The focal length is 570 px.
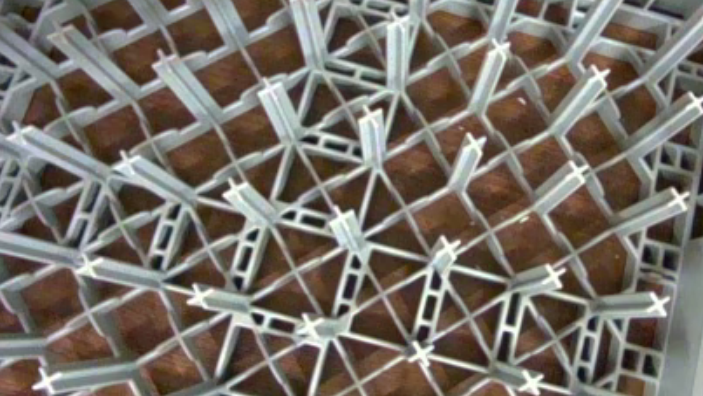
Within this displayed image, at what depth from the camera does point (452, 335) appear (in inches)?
13.27

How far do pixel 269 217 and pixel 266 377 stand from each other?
9.5cm

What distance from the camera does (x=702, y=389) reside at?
272mm

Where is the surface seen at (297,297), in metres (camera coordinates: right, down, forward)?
(-0.032, 0.061, 0.351)

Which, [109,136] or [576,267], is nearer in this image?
[576,267]

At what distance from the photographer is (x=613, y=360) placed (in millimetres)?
321

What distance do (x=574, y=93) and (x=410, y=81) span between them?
109 mm

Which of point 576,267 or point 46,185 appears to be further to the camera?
point 46,185

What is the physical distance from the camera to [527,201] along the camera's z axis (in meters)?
0.36

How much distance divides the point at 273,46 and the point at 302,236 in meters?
0.13

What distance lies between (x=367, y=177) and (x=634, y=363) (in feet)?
0.67

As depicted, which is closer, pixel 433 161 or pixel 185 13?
pixel 433 161

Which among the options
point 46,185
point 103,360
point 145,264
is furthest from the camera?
point 46,185

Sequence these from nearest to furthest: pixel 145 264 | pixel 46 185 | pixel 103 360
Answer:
pixel 103 360 → pixel 145 264 → pixel 46 185

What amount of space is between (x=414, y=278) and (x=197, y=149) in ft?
0.53

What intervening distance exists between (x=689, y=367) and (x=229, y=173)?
29.4 cm

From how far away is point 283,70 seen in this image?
15.30 inches

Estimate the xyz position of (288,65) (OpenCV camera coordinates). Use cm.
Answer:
(-4.0, -8.7, 38.9)

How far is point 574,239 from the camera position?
34.7 cm

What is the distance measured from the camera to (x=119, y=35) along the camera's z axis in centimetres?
39.0

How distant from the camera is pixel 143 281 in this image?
345 millimetres

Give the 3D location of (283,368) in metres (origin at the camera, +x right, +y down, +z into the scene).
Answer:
(-0.040, 0.102, 0.341)

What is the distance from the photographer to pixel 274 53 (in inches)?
15.40
